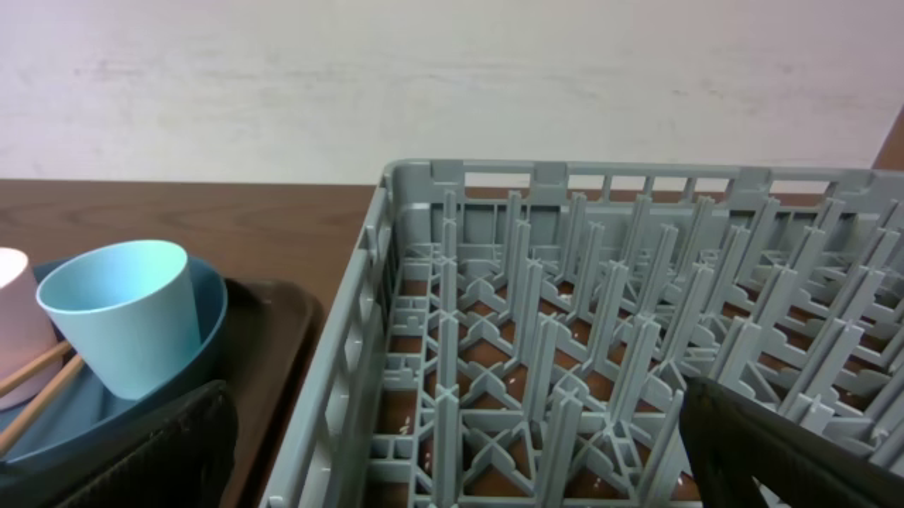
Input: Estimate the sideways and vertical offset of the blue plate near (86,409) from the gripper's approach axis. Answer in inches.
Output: Left: 9.0 inches, down: 5.5 inches
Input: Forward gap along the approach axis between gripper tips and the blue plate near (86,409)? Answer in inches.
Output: 5.8 inches
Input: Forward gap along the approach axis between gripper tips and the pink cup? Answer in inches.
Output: 6.2 inches
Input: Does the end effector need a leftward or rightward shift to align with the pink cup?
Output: Left
